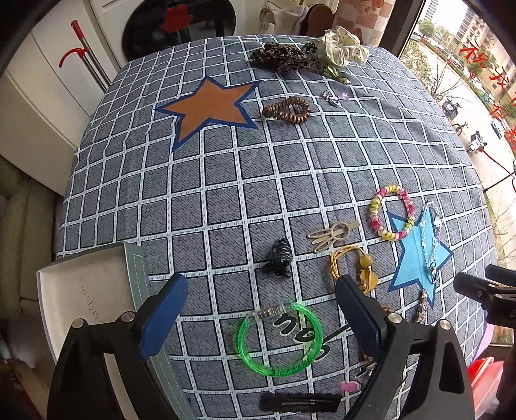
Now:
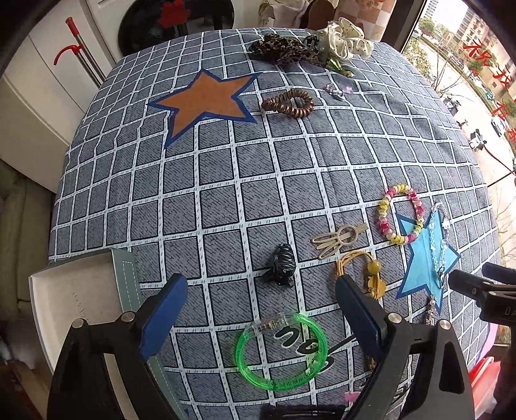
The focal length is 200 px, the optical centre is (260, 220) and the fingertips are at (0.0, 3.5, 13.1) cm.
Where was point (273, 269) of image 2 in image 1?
[272, 261]
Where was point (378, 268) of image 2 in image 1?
[370, 262]
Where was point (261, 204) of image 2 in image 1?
[262, 203]
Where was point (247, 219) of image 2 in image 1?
[248, 216]
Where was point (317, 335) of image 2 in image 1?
[313, 323]
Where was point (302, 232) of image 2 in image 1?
[298, 228]
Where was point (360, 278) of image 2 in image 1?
[353, 270]
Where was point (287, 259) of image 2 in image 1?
[285, 251]
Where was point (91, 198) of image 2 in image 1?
[100, 197]
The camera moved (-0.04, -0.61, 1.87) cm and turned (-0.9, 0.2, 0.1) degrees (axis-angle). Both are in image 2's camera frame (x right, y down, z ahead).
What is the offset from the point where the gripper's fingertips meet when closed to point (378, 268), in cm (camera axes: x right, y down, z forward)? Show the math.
Same point in image 1: (370, 262)
Lens distortion: too large to triangulate
Depth: about 15.9 cm
Right of the camera: about 11.0 cm
Down from the camera: about 4.4 cm
Offset = (right, down, depth) - fingertips = (11.0, 4.4, 15.9) - (0.0, 3.5, 13.1) = (11.0, 0.9, 2.8) cm
If I closed now, would that point be between the fingertips? no
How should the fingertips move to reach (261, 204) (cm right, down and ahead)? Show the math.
Same point in image 1: (262, 203)
Lens distortion: small
With the camera's turn undone = (262, 203) rotated by (0.9, -0.2, -0.1) degrees = (261, 200)
Disparity in y = 200 - 204 = -4 px, too small to triangulate
Depth: about 18.5 cm
Right of the camera = (x - centre x) * depth / focal length = (261 - 260) * 18.5 / 200 = 0.1 cm
Down from the camera = (y - centre y) * depth / focal length = (204 - 220) * 18.5 / 200 = -1.5 cm
Offset = (right, down, depth) - fingertips = (0.1, -1.5, 18.5) - (0.0, 3.5, 13.1) = (0.1, -5.0, 5.4) cm
If I closed now, would that point be between the fingertips? no
